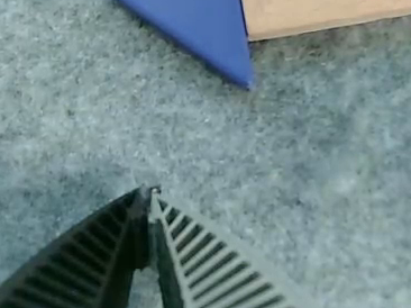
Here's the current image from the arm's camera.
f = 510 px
<question>Determine the additional camera distance of pixel x=166, y=130 over pixel x=268, y=303. (Unit: inches) Round it. Leave out the unit.</question>
<answer>2</answer>
<question>Can you measure pixel x=266, y=107 to pixel x=137, y=274? (Unit: inches) Round it. Leave out the unit.</question>
<answer>2</answer>
<question>how far pixel x=292, y=134 from pixel x=382, y=74
(Unit: inches) Round it. Leave out the unit.</question>
<answer>1</answer>
<question>Range to pixel x=266, y=107? (Unit: inches) Round it. Leave out the unit.</question>
<answer>5</answer>
<question>Depth estimate for pixel x=352, y=217, please. (Unit: inches) Round it. Leave out the unit.</question>
<answer>5</answer>
<question>what depth is pixel x=382, y=74 at
(Unit: inches) Round it. Leave out the unit.</question>
<answer>5</answer>
<question>Could you tell me how far apart pixel x=268, y=303 and pixel x=352, y=217 really are? (Unit: inches) Round it. Leave out the unit.</question>
<answer>2</answer>
